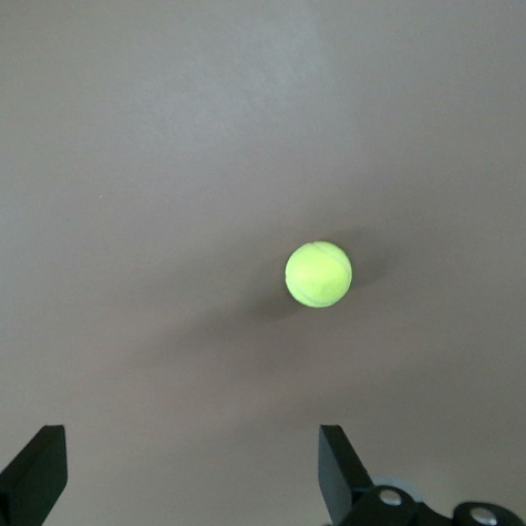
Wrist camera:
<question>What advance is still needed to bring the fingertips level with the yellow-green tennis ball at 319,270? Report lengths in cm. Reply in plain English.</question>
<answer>It's 25.0 centimeters.</answer>
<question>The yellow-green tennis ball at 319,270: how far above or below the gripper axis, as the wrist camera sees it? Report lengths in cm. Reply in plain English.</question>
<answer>I'd say 4.0 centimeters up.</answer>
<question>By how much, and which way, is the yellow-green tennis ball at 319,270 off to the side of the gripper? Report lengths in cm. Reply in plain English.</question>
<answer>10.4 centimeters right, more or less.</answer>
